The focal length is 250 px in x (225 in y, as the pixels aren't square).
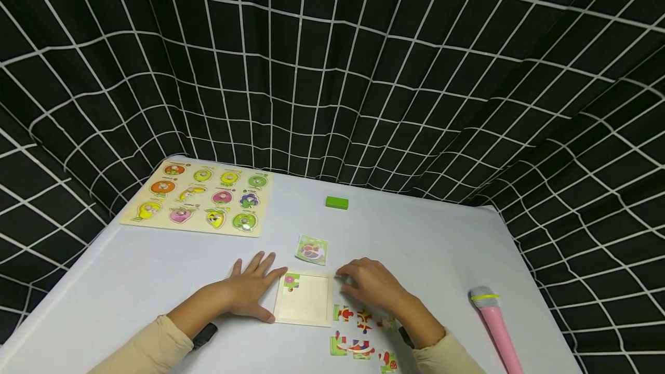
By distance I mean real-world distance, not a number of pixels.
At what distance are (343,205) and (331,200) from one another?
35 millimetres

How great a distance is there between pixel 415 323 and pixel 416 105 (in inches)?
17.48

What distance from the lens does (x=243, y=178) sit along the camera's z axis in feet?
2.209

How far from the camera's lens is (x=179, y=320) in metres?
0.339

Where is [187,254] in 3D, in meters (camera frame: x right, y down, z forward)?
(-0.290, 0.157, 0.513)

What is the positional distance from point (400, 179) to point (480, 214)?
290 mm

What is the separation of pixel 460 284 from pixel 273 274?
429 millimetres

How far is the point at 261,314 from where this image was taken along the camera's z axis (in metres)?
0.427

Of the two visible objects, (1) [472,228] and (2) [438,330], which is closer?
(2) [438,330]

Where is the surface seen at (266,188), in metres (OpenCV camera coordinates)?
(-0.162, 0.006, 0.660)

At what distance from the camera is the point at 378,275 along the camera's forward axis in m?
0.437

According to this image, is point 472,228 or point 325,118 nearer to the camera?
point 325,118

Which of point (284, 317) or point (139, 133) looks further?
point (139, 133)

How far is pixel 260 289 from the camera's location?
44.2 cm

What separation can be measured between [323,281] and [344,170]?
0.335 m

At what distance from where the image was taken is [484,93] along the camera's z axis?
1.648 feet

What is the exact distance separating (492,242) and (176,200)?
2.730 feet

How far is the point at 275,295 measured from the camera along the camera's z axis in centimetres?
48.4

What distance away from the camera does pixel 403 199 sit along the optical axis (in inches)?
28.78

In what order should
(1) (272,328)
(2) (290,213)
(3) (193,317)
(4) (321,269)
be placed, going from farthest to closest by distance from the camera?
(2) (290,213) → (4) (321,269) → (1) (272,328) → (3) (193,317)

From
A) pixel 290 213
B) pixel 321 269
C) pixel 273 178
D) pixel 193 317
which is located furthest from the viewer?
pixel 273 178

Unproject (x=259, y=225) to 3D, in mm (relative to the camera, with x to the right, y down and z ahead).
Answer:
(-159, 101, 583)

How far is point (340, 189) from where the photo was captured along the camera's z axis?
0.710m
